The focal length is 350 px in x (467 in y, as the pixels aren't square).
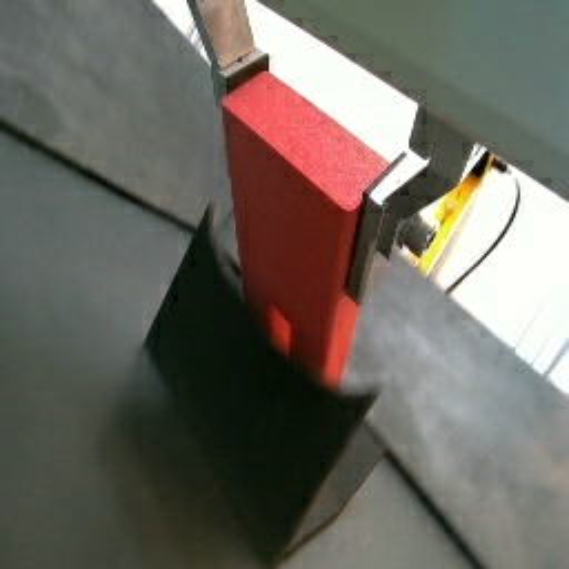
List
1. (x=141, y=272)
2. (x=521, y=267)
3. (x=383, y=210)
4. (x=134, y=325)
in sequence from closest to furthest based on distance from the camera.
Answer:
(x=383, y=210), (x=134, y=325), (x=141, y=272), (x=521, y=267)

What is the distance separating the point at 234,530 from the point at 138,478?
0.045 metres

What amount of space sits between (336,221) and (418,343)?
34.5cm

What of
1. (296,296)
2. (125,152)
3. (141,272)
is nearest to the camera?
(296,296)

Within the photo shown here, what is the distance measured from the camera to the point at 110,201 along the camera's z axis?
0.349 m

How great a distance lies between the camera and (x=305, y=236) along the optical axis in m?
0.123

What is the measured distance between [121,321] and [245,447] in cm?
10.1

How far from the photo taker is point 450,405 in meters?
0.367

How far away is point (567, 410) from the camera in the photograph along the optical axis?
366 millimetres

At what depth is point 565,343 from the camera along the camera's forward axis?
436mm

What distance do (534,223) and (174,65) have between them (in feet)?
1.764

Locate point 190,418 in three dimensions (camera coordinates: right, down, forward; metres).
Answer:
(-0.046, 0.052, 0.183)

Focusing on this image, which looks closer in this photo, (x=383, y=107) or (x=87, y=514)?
(x=87, y=514)

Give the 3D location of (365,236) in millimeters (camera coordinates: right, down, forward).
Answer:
(27, -12, 108)

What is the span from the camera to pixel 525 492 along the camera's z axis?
12.66 inches

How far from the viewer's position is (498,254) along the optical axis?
52.3 cm

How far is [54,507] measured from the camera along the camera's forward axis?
0.356 feet

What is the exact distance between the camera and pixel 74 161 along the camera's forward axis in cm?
33.6

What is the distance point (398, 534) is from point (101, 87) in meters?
0.416

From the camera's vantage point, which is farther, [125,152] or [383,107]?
[383,107]

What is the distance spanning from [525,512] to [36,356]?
0.389 metres

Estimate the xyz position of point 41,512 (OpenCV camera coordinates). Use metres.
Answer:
(-0.072, 0.052, 0.105)

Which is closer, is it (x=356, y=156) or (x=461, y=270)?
(x=356, y=156)
